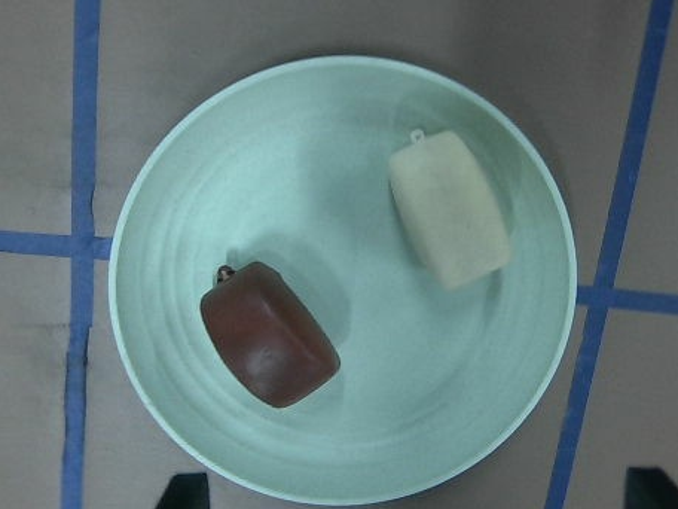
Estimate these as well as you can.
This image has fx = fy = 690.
Give your best guess for how wide the oblong cream bun is. (Unit: centimeters) 4.0 cm
Give your best guess for how wide the pale green round plate is. (Unit: centimeters) 19.9 cm
Could you tell me how long the oblong cream bun is in the real world in centimeters? 6.9 cm
Find the distance between the oblong cream bun and the camera. (Unit: centimeters) 28.1 cm
I'd like the distance from the camera to the pale green round plate. (Unit: centimeters) 30.4 cm
Not the pixel distance, the real one: how far is the oblong cream bun seen at (x=449, y=209) from the pale green round plate seen at (x=324, y=155) in centimeters? 6.2 cm
